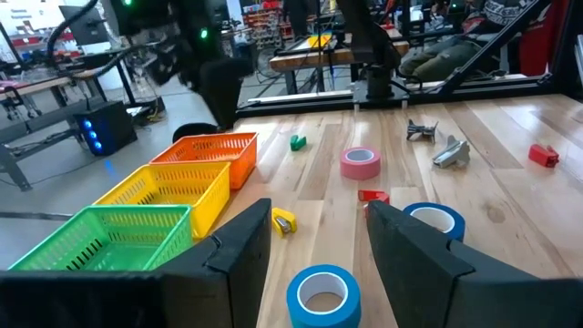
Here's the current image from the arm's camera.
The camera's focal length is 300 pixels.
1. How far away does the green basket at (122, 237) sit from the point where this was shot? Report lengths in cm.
36.9 centimeters.
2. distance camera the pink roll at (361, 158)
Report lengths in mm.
462 millimeters or so.
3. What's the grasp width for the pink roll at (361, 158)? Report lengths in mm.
Around 58 millimeters, I'd say.
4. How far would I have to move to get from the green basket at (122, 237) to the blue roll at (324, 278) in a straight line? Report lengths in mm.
Just about 266 millimeters.
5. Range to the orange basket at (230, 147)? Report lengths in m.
The camera is 0.537 meters from the orange basket at (230, 147).
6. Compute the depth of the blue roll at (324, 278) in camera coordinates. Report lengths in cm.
Roughly 26.2 centimeters.
